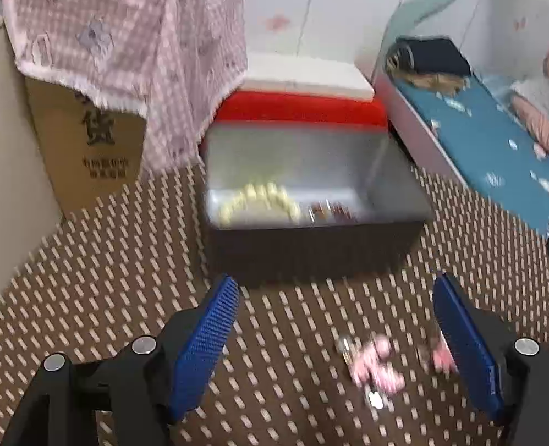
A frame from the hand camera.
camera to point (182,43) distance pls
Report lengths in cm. Around 67.6 cm
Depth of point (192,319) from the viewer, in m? Around 0.094 m
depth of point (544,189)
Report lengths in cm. Around 86.8 cm
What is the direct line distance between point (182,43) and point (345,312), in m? Around 0.696 m
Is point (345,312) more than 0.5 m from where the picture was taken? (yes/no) No
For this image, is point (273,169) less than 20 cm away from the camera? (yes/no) No
